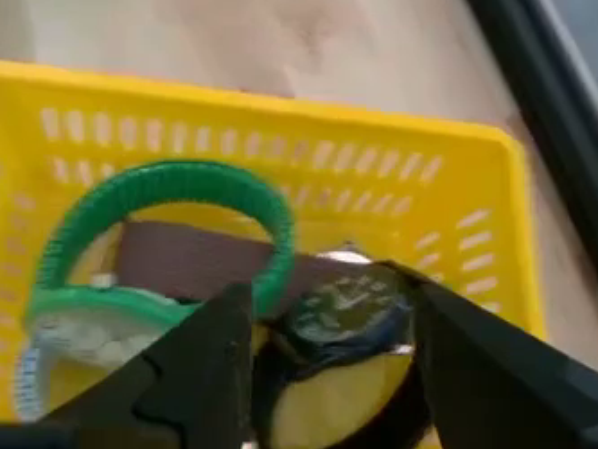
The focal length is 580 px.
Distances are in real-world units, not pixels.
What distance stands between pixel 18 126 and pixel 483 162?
0.132 metres

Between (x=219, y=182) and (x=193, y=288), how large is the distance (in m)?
0.032

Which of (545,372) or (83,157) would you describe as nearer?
(545,372)

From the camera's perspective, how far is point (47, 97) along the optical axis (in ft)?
0.488

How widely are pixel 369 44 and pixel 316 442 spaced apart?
164 mm

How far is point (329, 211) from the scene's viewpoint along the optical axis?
0.661 ft

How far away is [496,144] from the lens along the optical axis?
170mm

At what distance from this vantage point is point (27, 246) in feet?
0.560

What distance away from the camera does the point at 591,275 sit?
23.0 centimetres

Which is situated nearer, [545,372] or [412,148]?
[545,372]

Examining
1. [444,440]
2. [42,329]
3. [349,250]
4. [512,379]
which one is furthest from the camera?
[349,250]

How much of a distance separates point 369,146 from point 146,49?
0.333ft

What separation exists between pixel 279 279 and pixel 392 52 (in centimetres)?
13.0

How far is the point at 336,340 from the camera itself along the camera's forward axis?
0.499ft

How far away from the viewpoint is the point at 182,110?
0.155m

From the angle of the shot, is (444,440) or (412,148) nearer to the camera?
(444,440)

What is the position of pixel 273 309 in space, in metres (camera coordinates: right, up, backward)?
(-0.007, -0.023, -0.162)

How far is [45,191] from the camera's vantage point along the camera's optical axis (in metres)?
0.179

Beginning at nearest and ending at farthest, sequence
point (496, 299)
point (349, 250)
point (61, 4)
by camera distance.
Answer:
1. point (496, 299)
2. point (349, 250)
3. point (61, 4)

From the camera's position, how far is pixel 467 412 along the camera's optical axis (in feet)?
0.277

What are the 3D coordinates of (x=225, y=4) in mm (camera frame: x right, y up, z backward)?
(-30, 89, -234)

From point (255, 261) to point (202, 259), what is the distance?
0.016 m

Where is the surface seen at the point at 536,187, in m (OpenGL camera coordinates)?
(0.095, 0.015, -0.238)
